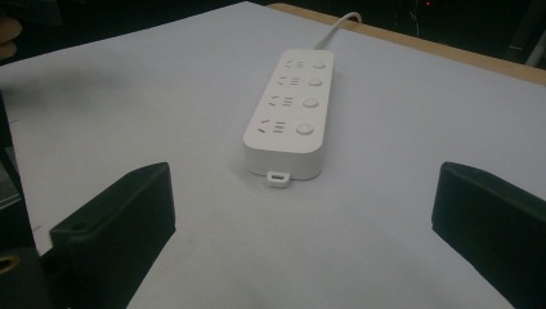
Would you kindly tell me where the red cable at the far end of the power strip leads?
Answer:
The cable is white, not red.
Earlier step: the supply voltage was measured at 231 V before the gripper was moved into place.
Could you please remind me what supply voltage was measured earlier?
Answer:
The supply voltage measured earlier was 231 V.
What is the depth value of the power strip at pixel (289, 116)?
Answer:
About 0.255 m.
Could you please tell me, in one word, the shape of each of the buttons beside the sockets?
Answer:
Round
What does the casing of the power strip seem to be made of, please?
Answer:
Hard plastic, it seems
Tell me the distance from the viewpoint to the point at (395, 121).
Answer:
The point at (395, 121) sits about 0.297 m away.
